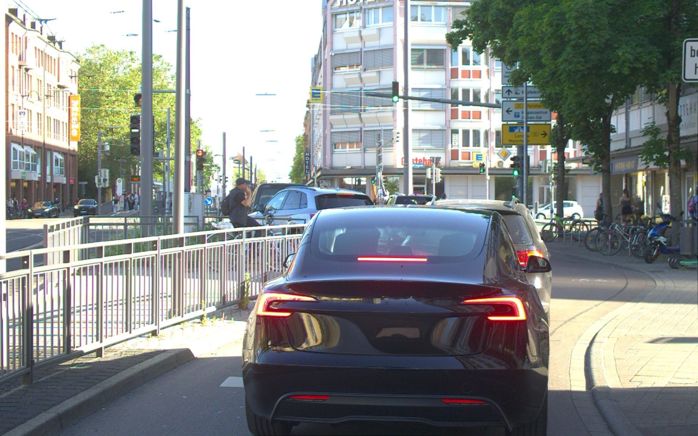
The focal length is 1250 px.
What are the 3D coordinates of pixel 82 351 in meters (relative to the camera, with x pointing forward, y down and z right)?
(9.73, 1.07, -2.06)

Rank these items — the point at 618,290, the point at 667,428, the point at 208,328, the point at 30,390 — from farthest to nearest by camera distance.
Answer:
the point at 618,290 > the point at 208,328 > the point at 30,390 > the point at 667,428

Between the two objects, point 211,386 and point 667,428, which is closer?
point 667,428

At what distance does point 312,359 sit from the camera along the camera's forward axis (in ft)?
22.7

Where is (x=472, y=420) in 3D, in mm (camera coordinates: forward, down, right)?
(6775, 1120, 685)

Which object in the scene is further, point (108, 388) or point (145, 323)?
point (145, 323)

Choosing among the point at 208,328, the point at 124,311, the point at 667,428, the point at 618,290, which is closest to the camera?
the point at 667,428

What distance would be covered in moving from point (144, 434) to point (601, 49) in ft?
70.9

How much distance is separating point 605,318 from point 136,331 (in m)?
6.70

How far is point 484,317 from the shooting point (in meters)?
6.78

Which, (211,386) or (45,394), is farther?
(211,386)

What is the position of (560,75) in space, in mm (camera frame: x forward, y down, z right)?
(30012, -3316, 5150)

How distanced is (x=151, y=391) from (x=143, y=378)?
5.3 inches

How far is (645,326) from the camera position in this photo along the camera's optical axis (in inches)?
571

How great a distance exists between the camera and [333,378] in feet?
22.4

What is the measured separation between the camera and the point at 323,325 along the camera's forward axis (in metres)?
6.91

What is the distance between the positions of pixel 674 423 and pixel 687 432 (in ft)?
1.24

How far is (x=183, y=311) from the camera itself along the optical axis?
12407 mm

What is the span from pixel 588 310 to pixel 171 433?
372 inches

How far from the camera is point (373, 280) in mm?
6911

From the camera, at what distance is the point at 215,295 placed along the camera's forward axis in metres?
13.2

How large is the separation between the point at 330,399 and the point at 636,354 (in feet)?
19.2

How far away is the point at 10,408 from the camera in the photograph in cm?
807
